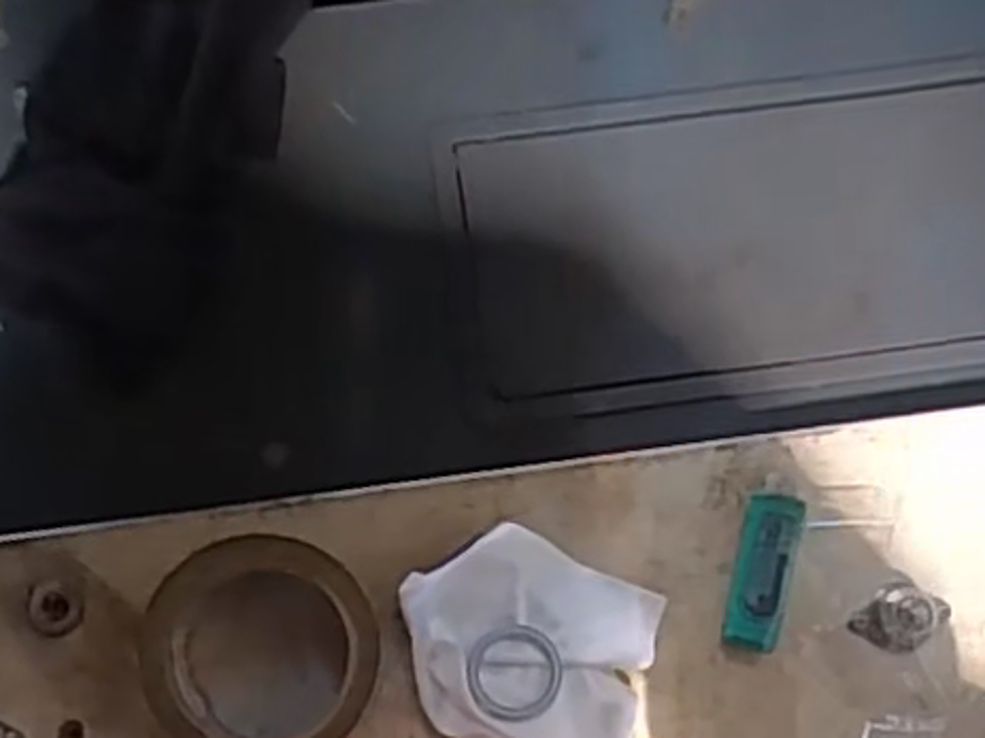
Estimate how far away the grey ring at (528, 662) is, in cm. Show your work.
Opposite edges: (464, 672), (565, 672)
True size: about 4.4 cm
Size in the image = 565 - 464 = 101 px
Focal length: about 1260 px
Depth = focal length * true size / size in the image = 1260 * 4.4 / 101 = 54.9 cm
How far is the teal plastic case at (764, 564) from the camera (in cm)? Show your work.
Opposite edges: (780, 492), (744, 650)
True size: about 7.4 cm
Size in the image = sqrt((780 - 744)^2 + (650 - 492)^2) = 162 px
Depth = focal length * true size / size in the image = 1260 * 7.4 / 162 = 57.6 cm
